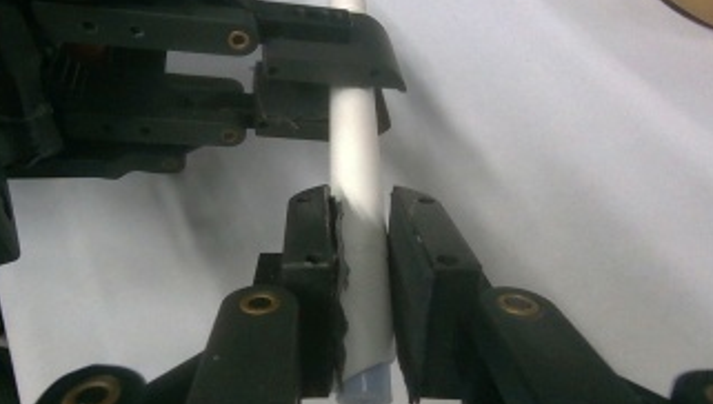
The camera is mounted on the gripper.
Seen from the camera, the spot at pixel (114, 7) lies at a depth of 10.4 cm.
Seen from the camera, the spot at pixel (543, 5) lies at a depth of 21.1 cm.
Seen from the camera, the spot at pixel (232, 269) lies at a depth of 18.7 cm.
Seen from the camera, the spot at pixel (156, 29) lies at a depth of 10.9 cm.
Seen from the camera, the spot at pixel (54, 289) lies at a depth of 19.7 cm.
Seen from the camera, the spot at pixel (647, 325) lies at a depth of 15.8 cm.
